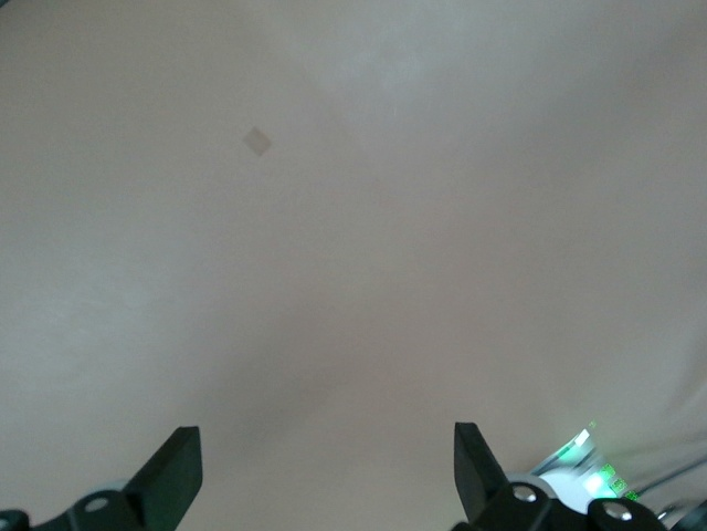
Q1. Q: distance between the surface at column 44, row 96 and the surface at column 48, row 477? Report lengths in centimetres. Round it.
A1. Looks like 50 cm.

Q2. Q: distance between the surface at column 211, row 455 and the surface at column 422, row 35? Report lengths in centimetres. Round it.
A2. Looks like 63 cm.

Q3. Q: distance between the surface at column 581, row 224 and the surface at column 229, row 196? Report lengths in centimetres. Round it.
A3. Looks like 48 cm.

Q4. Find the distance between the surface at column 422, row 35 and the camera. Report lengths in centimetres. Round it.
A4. I'd estimate 52 cm.

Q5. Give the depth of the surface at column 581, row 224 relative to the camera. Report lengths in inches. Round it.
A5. 23 in, roughly.

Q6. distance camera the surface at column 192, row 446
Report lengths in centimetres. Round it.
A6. About 15 cm.

